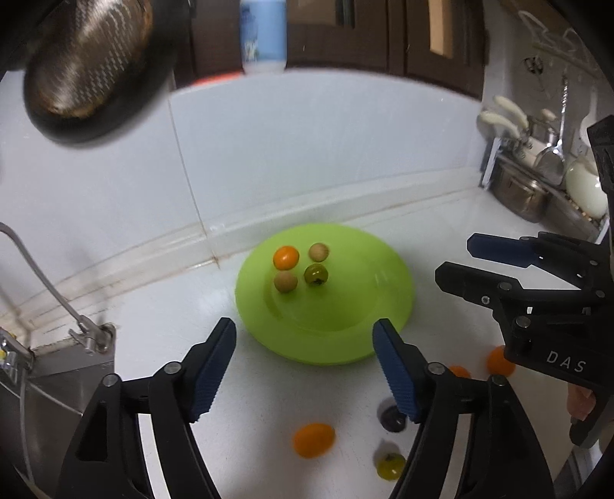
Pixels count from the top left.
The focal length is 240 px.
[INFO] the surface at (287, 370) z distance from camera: 224 millimetres
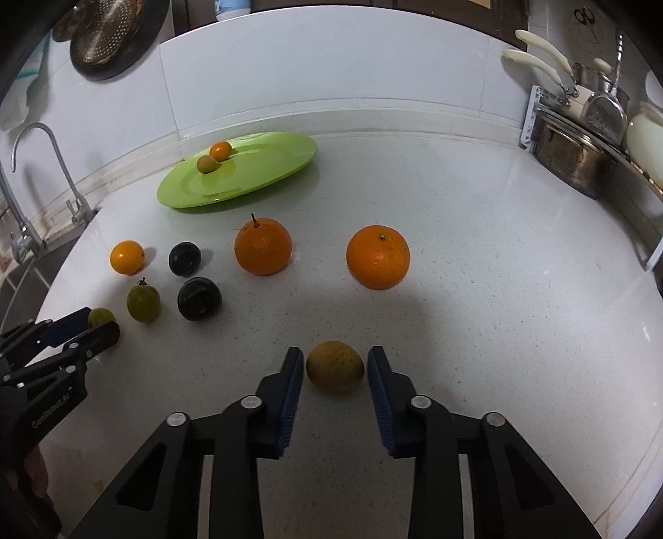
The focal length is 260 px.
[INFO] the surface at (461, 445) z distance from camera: 61 millimetres
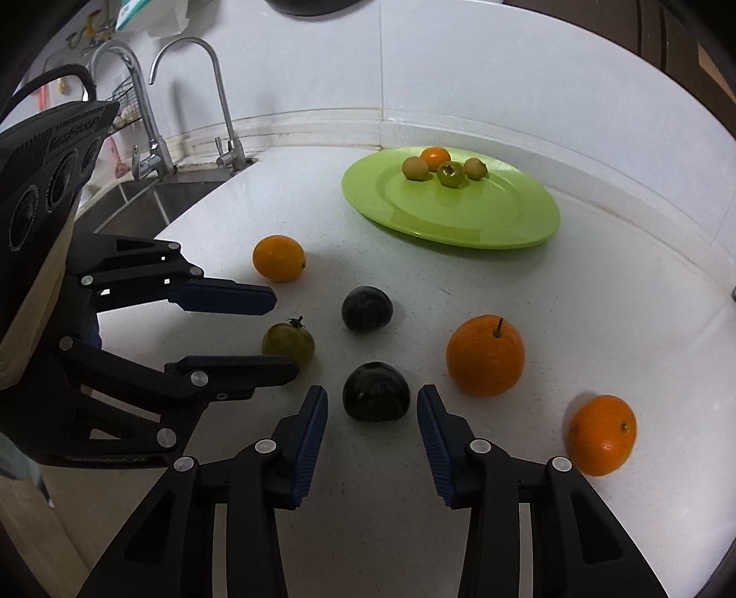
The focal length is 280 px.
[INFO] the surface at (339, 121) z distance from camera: 354 millimetres
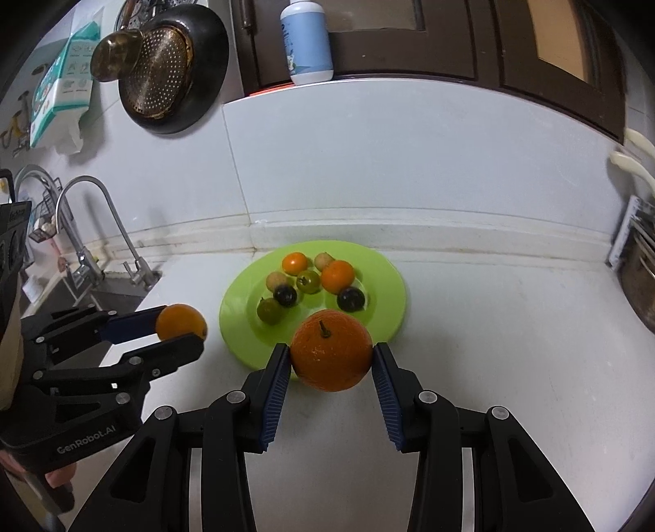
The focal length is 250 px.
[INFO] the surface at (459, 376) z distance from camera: 207 millimetres
